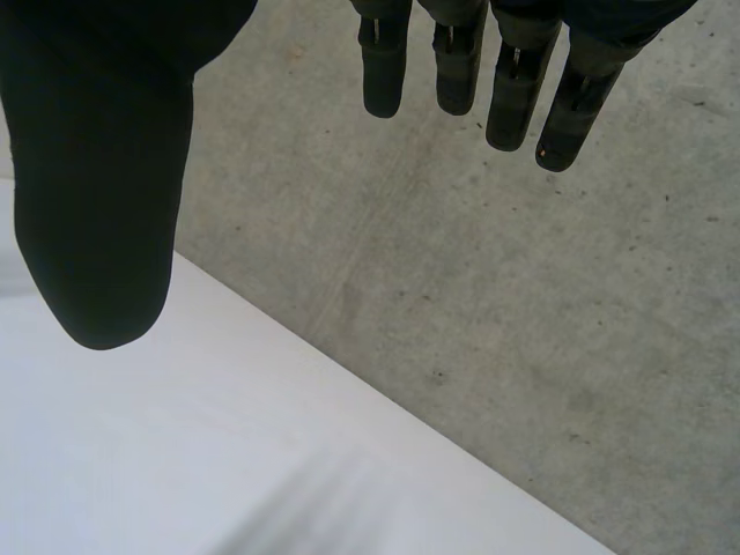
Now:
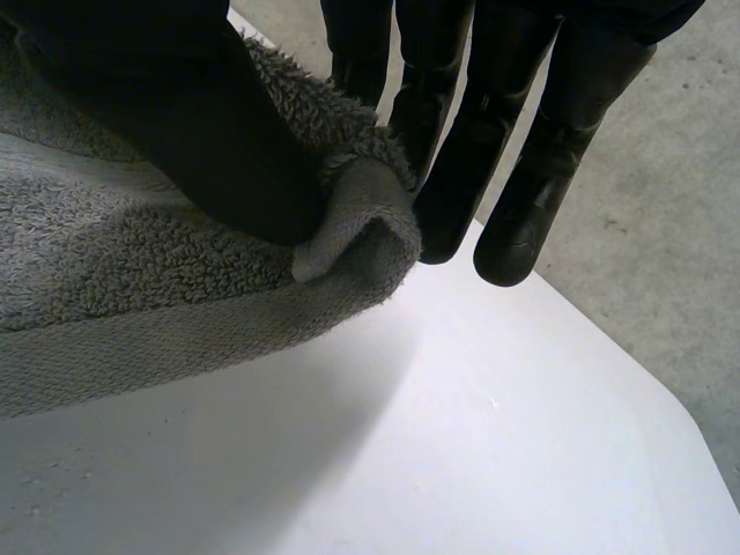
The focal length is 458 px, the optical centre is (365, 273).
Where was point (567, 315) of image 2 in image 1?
[557, 536]
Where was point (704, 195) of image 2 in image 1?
[643, 407]
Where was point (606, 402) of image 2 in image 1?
out of view
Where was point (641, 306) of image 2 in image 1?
[623, 511]
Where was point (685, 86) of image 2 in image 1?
[599, 323]
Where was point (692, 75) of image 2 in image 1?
[602, 315]
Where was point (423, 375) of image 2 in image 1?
out of view
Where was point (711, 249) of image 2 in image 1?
[665, 452]
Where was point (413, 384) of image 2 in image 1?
out of view
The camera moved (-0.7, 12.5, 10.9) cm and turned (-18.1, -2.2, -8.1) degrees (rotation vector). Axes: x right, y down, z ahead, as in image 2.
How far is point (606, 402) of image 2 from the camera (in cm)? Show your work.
Match in image 1: out of view, so can't triangulate
Depth ≈ 40.1 cm
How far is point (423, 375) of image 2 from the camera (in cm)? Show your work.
Match in image 1: out of view, so can't triangulate
Depth ≈ 25.7 cm
